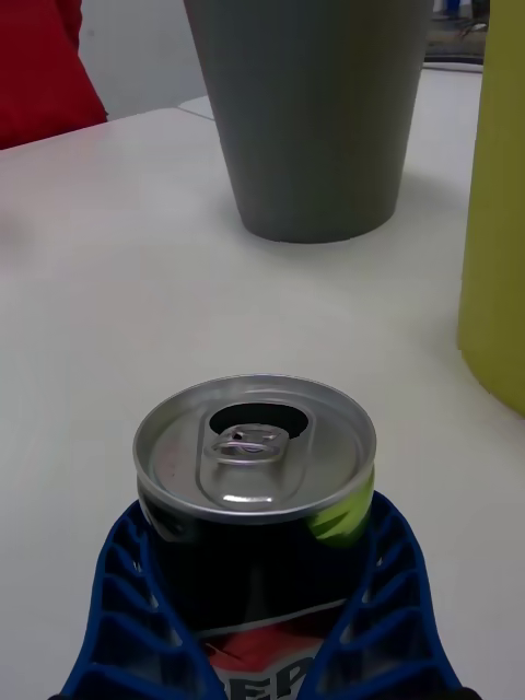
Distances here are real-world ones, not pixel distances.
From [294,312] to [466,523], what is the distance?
17.3 cm

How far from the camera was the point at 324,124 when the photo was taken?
307 mm

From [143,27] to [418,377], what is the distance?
1.816 metres

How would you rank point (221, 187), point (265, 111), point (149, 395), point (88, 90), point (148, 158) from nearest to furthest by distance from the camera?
point (149, 395) → point (265, 111) → point (221, 187) → point (148, 158) → point (88, 90)

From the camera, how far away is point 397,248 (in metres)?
0.354

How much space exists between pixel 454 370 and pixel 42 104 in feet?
2.860

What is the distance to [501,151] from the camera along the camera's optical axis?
0.564 feet

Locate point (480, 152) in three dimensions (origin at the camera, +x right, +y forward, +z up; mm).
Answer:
(99, 190, 90)

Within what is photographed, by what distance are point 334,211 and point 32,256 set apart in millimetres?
292

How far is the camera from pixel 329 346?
274mm

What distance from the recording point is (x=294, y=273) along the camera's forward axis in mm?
345

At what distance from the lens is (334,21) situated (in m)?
0.260

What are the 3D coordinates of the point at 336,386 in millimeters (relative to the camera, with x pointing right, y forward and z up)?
(45, 248, -19)

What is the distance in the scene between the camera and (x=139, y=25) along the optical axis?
1.516 metres

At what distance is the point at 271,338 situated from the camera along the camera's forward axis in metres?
0.287

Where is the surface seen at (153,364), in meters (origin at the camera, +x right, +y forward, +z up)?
(-0.067, 0.278, -0.007)

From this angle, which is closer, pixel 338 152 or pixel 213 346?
pixel 213 346

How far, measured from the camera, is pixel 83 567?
0.595 ft

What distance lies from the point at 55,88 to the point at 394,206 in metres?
0.726

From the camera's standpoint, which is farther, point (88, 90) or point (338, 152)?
point (88, 90)

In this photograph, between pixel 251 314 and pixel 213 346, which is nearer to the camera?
pixel 213 346

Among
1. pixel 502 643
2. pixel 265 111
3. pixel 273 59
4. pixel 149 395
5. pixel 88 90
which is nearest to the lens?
pixel 502 643

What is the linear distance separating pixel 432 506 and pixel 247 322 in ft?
0.554
